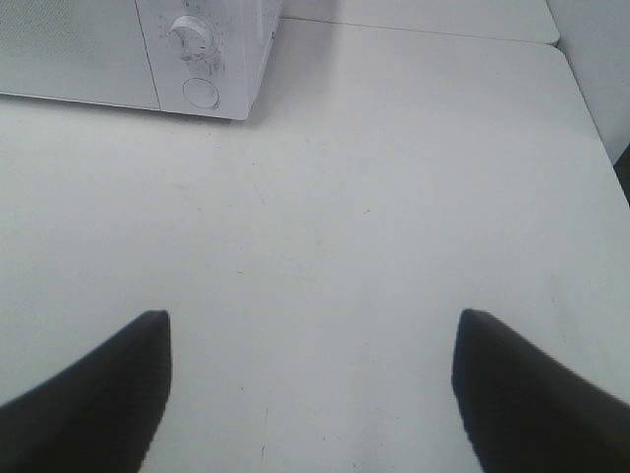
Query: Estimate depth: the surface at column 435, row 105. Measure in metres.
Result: 0.578 metres
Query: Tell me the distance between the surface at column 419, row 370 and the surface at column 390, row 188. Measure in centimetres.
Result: 18.5 centimetres
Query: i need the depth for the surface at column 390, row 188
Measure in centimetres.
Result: 48.7 centimetres
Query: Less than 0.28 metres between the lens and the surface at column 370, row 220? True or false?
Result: false
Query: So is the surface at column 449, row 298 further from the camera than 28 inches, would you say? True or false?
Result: false
